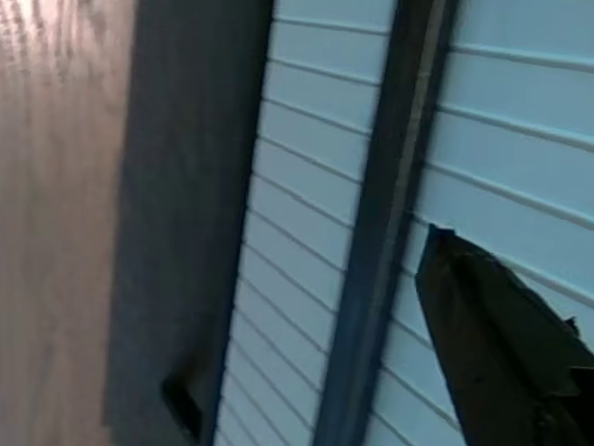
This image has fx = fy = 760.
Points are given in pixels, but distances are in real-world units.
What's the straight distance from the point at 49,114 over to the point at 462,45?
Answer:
312 millimeters
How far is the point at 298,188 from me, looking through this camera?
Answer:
398 millimeters
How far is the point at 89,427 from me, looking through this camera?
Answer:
584 millimeters
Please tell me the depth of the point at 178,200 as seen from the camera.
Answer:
565 millimeters
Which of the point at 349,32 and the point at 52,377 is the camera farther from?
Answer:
The point at 52,377
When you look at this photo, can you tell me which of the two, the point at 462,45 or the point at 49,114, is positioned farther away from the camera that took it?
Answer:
The point at 49,114
